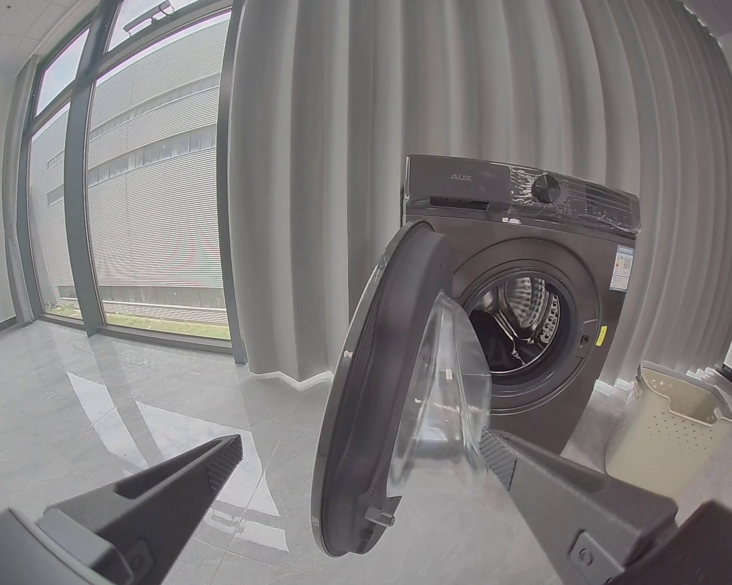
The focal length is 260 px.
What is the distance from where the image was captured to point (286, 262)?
0.935m

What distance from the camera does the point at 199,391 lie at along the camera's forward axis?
949mm

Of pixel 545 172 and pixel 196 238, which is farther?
pixel 196 238

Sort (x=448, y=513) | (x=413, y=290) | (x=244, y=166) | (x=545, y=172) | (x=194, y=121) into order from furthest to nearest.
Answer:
(x=194, y=121)
(x=244, y=166)
(x=448, y=513)
(x=545, y=172)
(x=413, y=290)

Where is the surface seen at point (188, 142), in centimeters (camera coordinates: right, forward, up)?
(-92.7, 106.7, 81.3)

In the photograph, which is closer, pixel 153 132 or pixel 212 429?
pixel 212 429

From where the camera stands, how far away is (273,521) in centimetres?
47.2

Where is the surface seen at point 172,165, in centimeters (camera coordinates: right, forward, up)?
(-105.8, 111.1, 72.1)

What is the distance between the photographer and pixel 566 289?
19.89 inches

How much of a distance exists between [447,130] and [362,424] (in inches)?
39.24

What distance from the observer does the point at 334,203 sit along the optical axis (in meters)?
0.895

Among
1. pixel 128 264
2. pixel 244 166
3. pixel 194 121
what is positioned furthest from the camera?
pixel 128 264

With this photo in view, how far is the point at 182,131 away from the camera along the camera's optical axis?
105.6 cm

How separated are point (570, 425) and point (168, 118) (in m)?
2.263

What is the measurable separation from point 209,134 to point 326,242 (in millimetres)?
892

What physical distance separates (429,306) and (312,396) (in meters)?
0.935

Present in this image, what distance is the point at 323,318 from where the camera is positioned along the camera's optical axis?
1.051m

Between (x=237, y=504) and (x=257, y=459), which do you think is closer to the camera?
(x=237, y=504)

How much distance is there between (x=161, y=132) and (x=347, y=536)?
185.5cm

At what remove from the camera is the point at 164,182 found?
1.139 m

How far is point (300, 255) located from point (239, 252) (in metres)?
0.260

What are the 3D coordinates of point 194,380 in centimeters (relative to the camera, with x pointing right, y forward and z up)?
(-81.9, 102.3, -41.3)

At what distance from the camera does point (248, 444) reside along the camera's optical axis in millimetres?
724
